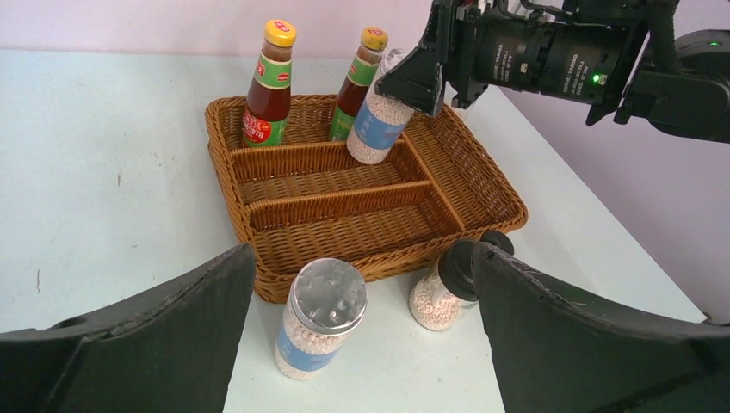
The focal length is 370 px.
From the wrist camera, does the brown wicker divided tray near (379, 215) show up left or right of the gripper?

right

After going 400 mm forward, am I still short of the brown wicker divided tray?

No.

